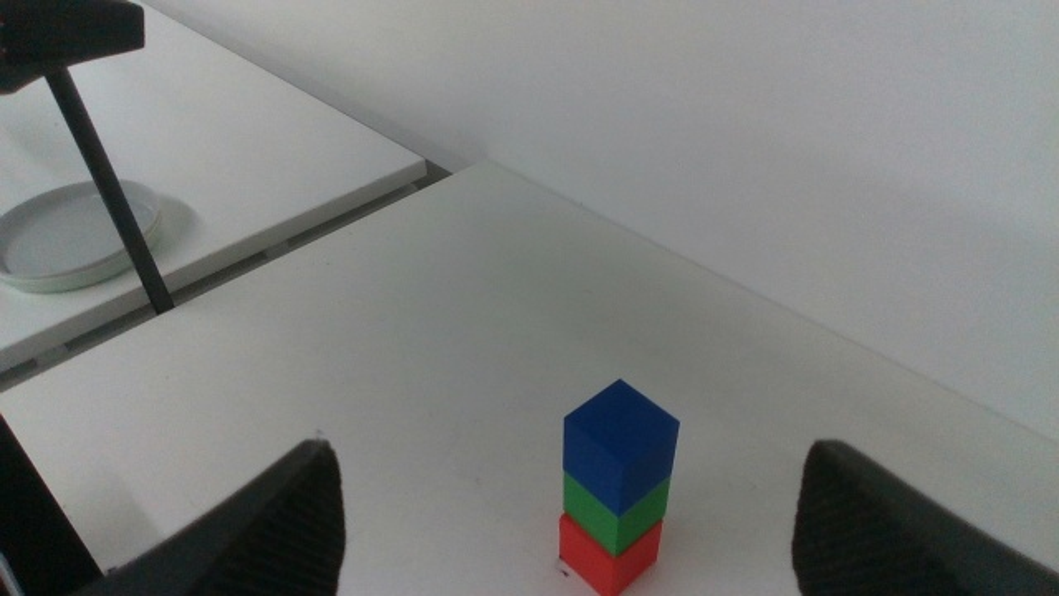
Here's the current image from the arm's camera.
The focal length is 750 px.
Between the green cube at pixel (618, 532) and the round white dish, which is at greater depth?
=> The round white dish
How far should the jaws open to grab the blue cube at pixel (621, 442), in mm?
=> About 72 mm
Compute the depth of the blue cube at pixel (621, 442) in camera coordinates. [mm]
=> About 433 mm
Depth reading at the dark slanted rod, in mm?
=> About 670 mm
